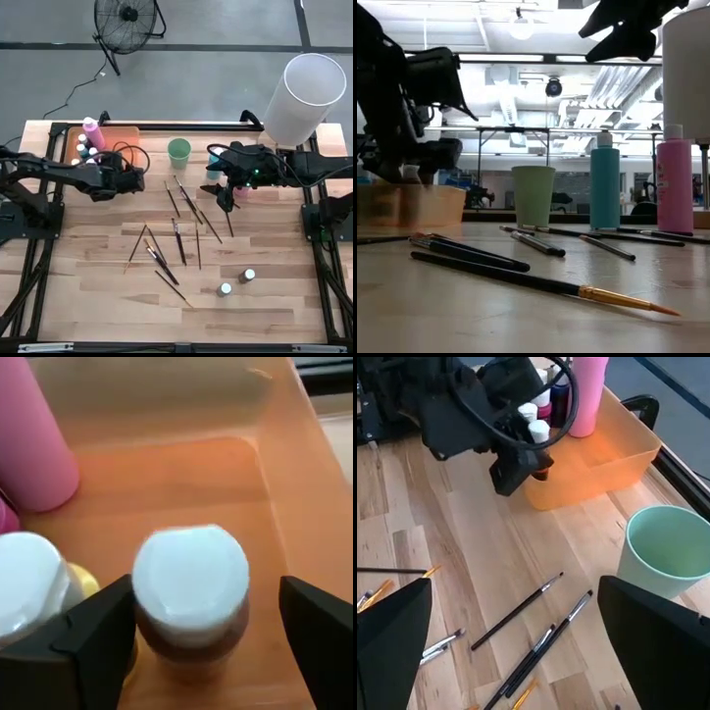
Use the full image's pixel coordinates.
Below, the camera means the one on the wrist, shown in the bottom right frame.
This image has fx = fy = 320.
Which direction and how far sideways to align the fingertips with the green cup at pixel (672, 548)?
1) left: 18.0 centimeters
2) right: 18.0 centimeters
2
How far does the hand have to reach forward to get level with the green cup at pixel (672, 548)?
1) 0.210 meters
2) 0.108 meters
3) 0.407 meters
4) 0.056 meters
1
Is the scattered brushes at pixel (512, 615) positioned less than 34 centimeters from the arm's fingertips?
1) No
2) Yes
2
